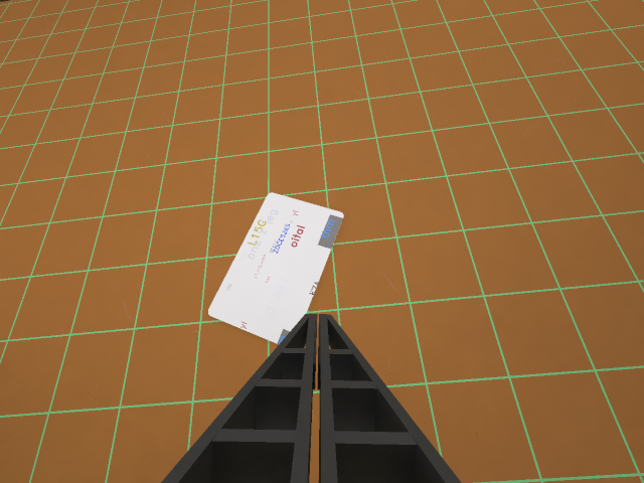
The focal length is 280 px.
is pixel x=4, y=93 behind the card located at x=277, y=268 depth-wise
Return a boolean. True
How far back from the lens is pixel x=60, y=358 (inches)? 6.1 inches.
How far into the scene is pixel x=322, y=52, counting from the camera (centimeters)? 23.9 centimeters.
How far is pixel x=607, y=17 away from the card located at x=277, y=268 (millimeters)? 329 millimeters.
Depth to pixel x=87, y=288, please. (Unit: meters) 0.172 meters.
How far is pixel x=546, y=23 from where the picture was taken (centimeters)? 22.7 centimeters.
